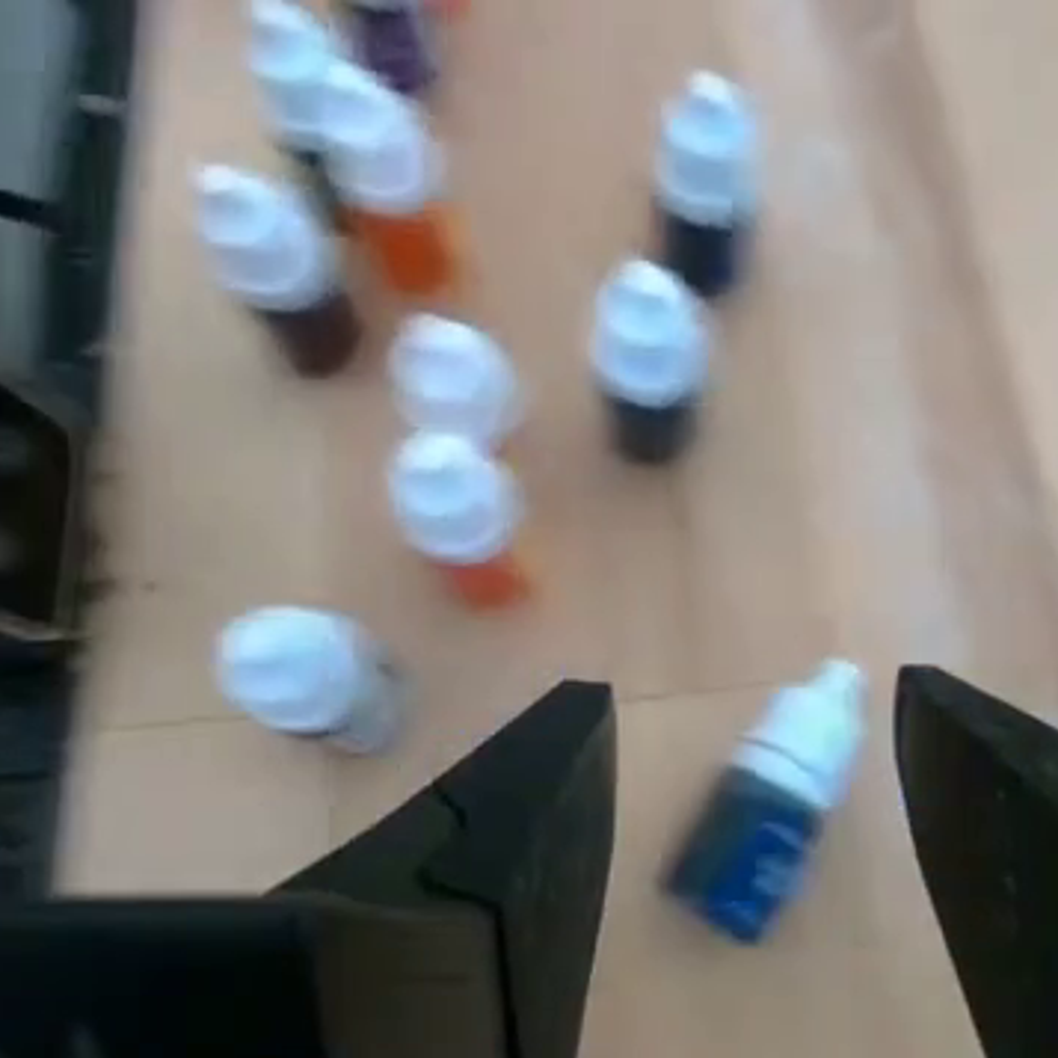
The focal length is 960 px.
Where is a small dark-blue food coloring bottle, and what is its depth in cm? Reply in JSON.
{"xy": [703, 167], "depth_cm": 17.2}
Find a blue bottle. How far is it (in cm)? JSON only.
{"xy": [736, 875], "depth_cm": 14.6}
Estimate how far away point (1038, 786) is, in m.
0.075
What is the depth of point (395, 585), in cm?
17.9
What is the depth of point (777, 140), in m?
0.213
